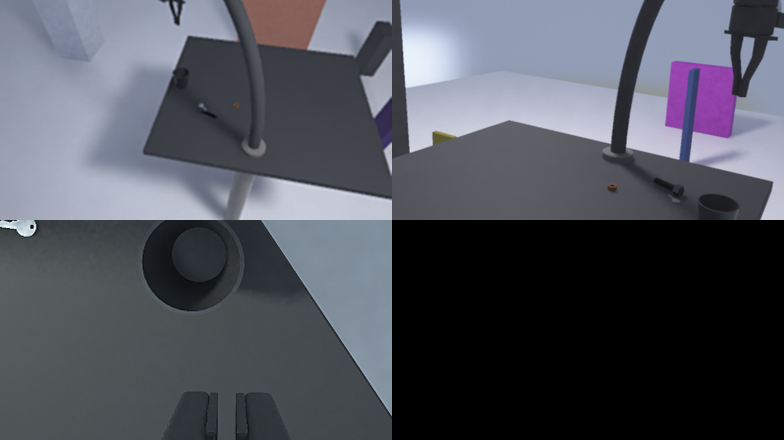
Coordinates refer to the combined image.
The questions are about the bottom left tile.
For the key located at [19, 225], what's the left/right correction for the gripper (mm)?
left: 187
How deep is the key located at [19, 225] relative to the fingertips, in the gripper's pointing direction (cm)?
29
